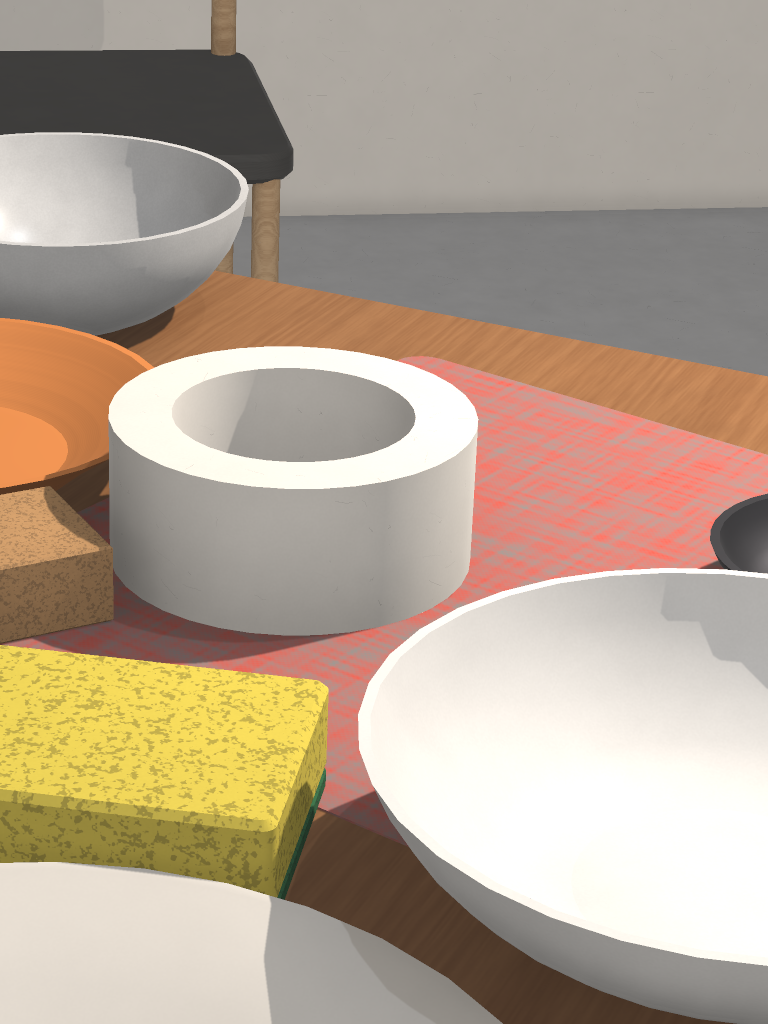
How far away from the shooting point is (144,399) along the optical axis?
0.78 meters

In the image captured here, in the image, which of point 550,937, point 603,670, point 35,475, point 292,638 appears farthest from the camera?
point 35,475

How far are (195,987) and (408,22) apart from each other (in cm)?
320.7

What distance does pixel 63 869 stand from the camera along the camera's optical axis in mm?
590

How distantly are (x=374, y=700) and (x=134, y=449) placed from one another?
0.541 feet

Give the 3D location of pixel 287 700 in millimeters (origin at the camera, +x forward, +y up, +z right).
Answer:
(643, -49, -25)

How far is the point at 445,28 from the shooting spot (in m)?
3.67

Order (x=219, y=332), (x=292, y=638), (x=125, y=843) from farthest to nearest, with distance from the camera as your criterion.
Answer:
1. (x=219, y=332)
2. (x=292, y=638)
3. (x=125, y=843)

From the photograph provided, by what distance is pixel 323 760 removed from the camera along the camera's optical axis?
2.153ft

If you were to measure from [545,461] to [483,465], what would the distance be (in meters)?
0.02

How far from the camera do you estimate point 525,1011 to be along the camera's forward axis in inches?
22.81

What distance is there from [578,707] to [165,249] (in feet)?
1.05

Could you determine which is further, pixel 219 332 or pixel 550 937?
pixel 219 332

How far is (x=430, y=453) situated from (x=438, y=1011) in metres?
0.24

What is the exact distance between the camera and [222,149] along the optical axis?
2.47 metres

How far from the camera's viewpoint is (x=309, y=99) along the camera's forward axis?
12.091 feet

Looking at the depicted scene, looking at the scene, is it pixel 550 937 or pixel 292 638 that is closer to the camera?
pixel 550 937

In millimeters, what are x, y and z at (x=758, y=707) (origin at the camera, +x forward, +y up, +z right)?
(676, -53, 102)

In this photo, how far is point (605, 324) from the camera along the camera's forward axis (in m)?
3.38

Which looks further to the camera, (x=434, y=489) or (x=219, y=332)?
(x=219, y=332)

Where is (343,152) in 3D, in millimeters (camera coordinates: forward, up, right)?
(3729, 538, -61)

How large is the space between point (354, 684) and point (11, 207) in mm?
384

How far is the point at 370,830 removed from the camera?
2.126 feet
